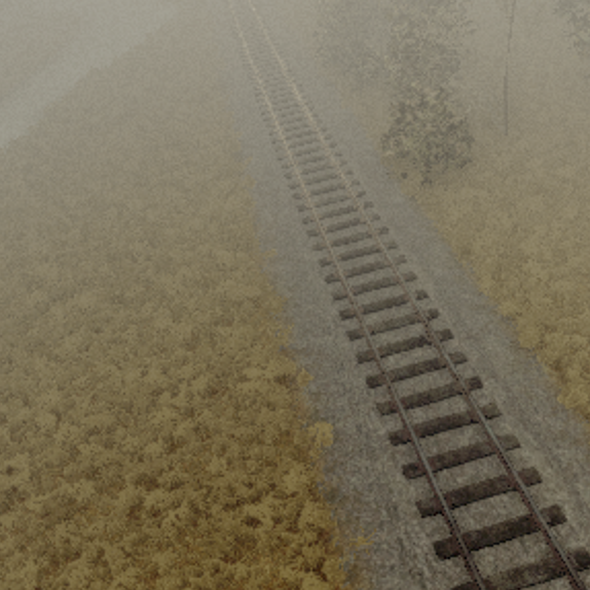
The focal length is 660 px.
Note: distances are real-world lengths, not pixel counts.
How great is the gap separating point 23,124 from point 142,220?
19.4m

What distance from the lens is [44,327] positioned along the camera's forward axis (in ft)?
69.4

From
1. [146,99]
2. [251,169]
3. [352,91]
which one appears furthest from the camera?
[146,99]

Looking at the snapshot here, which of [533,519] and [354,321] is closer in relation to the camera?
[533,519]

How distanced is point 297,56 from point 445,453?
107 ft

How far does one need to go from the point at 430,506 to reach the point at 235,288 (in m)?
10.4

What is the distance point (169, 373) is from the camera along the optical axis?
18.1 m

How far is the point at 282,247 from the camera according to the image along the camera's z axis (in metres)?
22.3

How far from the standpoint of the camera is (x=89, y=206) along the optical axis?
93.0 feet

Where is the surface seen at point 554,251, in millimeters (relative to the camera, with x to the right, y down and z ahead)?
(7675, -1225, 19044)

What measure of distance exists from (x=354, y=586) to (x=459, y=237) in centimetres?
1182

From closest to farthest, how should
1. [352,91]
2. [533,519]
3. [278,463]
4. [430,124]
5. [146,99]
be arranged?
[533,519] < [278,463] < [430,124] < [352,91] < [146,99]

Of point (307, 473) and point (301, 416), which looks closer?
point (307, 473)

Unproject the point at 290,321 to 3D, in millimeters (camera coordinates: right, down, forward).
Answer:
(-54, 832, 18861)

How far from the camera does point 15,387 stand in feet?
62.2

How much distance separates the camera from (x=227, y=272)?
886 inches

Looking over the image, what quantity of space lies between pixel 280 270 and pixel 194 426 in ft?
22.3

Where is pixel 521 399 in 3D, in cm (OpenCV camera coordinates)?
(515, 239, 1433)

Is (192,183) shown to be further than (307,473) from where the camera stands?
Yes

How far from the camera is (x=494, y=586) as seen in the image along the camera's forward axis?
10.6 m
